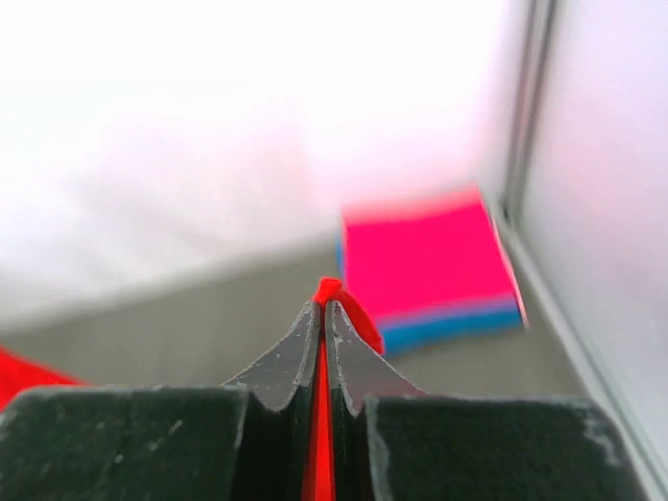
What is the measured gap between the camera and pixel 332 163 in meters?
0.633

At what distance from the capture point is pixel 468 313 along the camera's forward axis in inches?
22.89

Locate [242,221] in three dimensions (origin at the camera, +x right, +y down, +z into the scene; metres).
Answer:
(-0.156, -0.055, 0.702)

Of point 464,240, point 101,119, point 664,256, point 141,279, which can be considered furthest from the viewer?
point 141,279

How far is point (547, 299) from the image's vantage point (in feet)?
2.187

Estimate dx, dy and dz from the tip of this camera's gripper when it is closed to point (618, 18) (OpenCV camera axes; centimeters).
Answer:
(28.0, -24.9, 24.4)

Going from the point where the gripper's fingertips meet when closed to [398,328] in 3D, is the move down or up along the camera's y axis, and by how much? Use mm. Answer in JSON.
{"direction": "down", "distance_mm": 87}

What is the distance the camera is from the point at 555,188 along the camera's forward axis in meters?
0.600

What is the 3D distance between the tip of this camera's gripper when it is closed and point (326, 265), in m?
0.648

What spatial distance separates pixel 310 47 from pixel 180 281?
20.08 inches

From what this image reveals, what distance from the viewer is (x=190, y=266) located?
771 millimetres

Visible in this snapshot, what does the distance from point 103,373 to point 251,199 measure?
44.3 centimetres

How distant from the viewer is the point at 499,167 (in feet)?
2.249

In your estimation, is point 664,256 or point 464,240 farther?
point 464,240

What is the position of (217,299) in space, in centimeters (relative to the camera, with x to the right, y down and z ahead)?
(-23.0, 8.9, 80.9)

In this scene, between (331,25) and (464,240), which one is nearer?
(331,25)

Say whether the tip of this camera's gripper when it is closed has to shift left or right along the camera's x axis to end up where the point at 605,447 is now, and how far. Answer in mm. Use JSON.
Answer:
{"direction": "right", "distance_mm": 25}

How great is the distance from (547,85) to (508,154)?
0.140 m

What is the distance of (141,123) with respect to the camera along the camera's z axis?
0.540 meters

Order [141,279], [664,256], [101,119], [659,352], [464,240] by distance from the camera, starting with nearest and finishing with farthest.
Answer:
[664,256] → [659,352] → [101,119] → [464,240] → [141,279]

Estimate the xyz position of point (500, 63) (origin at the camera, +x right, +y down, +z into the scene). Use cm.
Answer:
(22.3, -25.6, 54.4)

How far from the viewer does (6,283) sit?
2.412 ft

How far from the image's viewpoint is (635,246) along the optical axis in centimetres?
45.5

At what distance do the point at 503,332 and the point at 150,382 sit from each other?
608mm

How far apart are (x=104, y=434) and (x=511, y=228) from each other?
2.662 ft

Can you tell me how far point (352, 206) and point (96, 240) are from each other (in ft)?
1.437

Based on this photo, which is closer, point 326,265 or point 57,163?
point 57,163
